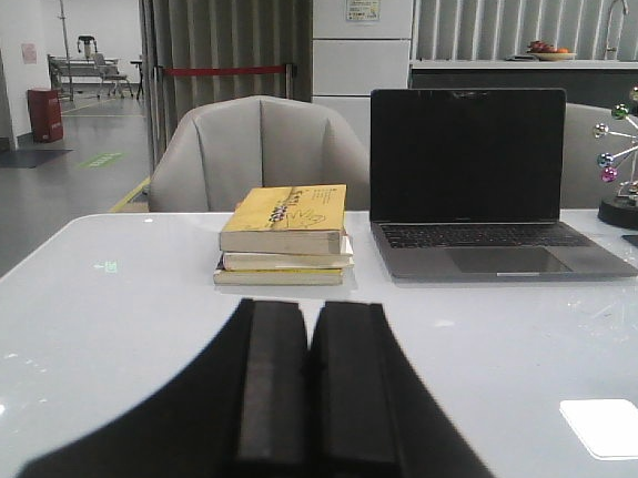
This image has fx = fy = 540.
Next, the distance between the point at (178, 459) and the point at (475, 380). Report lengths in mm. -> Measured in 3D, the distance from the point at (178, 459) to the point at (475, 380) is 441 millimeters.
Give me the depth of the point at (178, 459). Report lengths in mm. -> The range from the camera to the point at (178, 459) is 66 millimeters.
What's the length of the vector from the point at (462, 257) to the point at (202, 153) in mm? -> Taking depth into account, the point at (462, 257) and the point at (202, 153) are 635 millimeters apart.
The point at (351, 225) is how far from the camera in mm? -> Relative to the camera, the point at (351, 225) sits at a depth of 860 millimeters.
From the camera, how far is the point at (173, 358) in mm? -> Along the camera's viewing axis, the point at (173, 358) is 496 millimeters out.
